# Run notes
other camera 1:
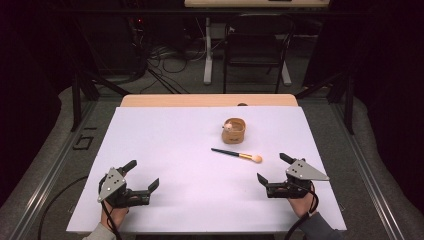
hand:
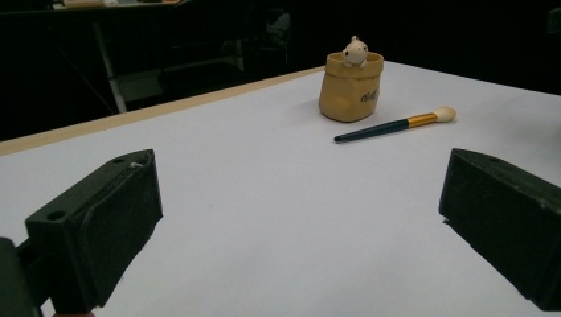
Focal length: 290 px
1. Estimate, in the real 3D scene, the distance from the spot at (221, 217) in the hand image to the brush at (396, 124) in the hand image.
245 millimetres.
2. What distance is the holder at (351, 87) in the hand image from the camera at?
362 millimetres.
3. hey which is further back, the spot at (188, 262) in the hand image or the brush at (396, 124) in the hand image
The brush at (396, 124) in the hand image.
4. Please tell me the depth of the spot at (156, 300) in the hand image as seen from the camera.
176 millimetres.
